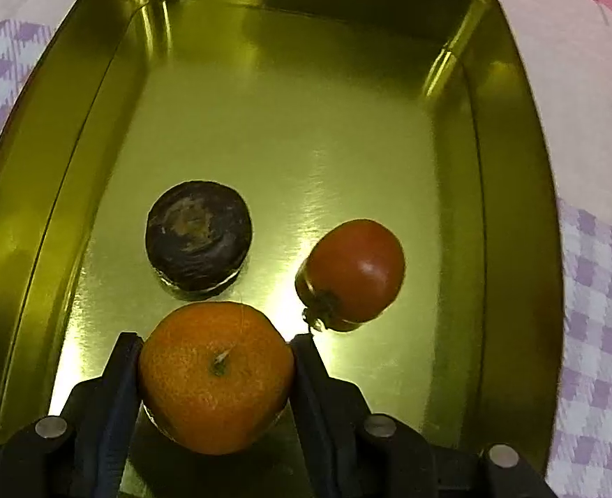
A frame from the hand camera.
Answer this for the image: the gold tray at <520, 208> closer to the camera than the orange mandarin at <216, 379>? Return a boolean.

false

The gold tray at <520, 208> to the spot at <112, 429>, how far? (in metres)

roughly 0.146 metres

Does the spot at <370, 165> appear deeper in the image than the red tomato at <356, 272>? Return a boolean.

true

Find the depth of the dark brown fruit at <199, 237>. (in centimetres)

roughly 13.1 centimetres

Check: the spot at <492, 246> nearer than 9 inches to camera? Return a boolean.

true

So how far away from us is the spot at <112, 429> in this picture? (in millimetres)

roughly 74 millimetres

